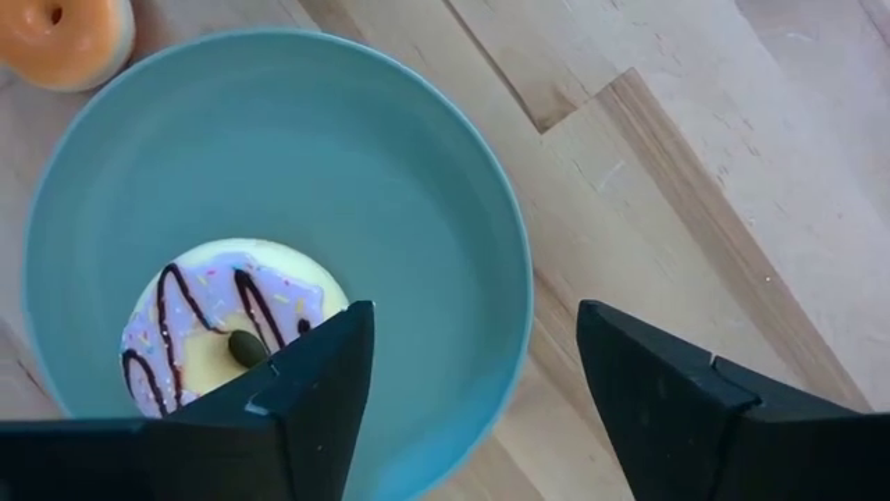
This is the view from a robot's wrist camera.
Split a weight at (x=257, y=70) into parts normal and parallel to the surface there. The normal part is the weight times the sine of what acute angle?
roughly 50°
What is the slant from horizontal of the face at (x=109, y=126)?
roughly 51°
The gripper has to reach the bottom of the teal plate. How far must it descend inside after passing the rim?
roughly 0.017 metres
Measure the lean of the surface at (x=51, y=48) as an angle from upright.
roughly 87°
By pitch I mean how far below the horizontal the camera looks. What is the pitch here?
roughly 84°
